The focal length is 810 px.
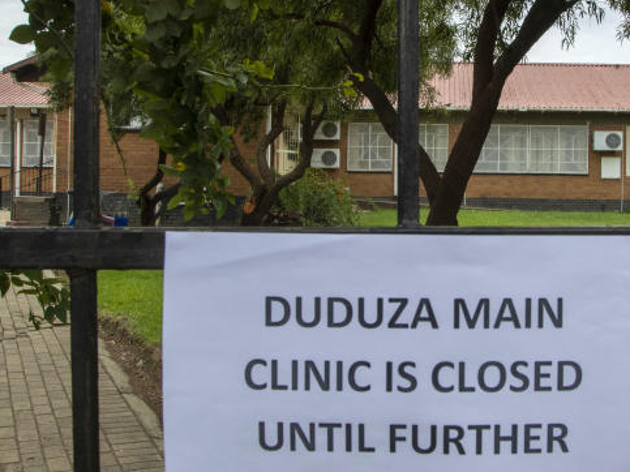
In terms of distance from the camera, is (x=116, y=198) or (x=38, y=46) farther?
(x=116, y=198)

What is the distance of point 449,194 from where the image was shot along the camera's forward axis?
21.4 ft

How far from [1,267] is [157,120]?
1110 mm

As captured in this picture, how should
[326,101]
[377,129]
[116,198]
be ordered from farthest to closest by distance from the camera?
[377,129] > [116,198] > [326,101]

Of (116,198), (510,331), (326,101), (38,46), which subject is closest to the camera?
(510,331)

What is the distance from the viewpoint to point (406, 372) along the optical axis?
1217 mm

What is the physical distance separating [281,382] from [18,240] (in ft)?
1.47

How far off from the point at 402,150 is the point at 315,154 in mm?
26055

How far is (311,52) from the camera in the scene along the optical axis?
29.2 feet

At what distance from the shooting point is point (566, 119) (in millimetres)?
26999

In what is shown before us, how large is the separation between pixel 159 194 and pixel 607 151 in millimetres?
18714

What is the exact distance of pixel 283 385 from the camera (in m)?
1.24

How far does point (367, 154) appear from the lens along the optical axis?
2716 cm

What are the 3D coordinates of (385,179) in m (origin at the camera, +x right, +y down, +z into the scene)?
(2.37, -1.90, 26.96)

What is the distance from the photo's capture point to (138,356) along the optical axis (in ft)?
23.5

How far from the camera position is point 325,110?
14162mm

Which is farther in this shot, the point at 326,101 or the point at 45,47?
the point at 326,101

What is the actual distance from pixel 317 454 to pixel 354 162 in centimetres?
2625

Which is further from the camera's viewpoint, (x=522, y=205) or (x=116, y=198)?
(x=522, y=205)

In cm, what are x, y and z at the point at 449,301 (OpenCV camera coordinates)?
(20, 10, 120)

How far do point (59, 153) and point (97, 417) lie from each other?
22.5m

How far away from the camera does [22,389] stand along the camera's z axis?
6.39m

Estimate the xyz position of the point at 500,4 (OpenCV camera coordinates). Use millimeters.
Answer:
(1444, -1808, 6164)
